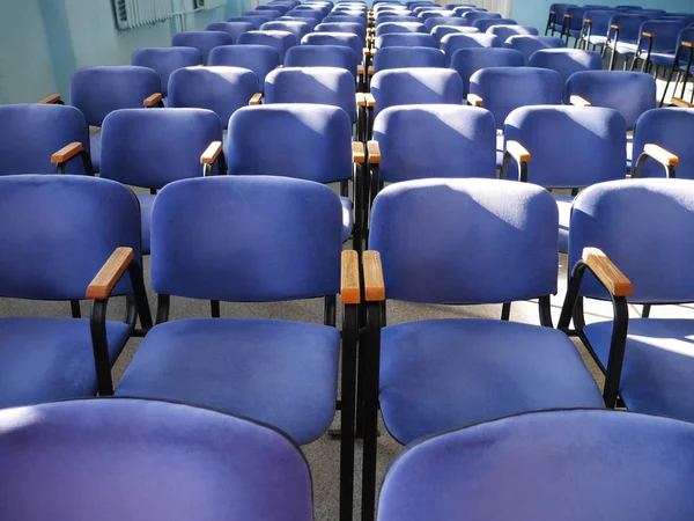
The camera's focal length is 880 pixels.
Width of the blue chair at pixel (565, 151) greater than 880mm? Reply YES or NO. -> NO.
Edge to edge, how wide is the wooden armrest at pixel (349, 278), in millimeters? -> About 36mm.
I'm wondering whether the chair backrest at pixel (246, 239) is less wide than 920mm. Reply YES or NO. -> YES.
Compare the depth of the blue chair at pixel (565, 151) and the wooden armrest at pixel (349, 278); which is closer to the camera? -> The wooden armrest.
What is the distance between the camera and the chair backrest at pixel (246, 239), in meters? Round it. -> About 2.23m.
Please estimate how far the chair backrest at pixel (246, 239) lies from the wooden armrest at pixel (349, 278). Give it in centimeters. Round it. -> About 38cm.
